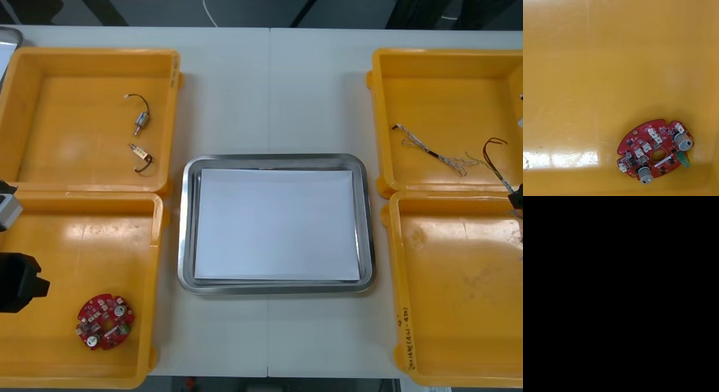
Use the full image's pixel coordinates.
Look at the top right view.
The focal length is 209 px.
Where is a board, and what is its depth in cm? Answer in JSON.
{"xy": [654, 150], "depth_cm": 24.8}
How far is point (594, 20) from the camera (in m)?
0.192
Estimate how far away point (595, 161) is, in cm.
26.3
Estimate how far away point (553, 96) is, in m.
0.222
